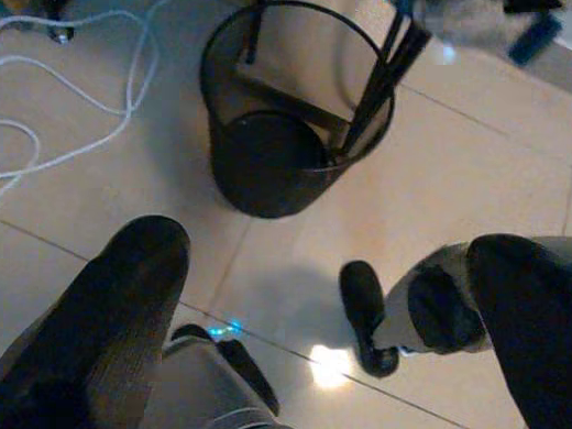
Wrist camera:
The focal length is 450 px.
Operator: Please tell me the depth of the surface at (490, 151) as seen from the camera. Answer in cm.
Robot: 89.7 centimetres, roughly.
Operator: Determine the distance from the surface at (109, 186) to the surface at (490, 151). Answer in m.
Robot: About 0.723 metres.
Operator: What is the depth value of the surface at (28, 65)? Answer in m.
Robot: About 0.759 metres.
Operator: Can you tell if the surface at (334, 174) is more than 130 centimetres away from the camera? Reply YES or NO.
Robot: NO
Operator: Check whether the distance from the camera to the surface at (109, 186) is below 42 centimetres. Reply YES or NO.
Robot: NO
